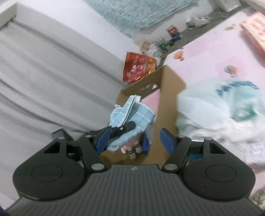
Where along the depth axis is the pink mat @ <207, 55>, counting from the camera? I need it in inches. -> 16.8
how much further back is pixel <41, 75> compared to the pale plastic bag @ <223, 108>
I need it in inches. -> 36.7
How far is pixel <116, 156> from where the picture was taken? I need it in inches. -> 19.4
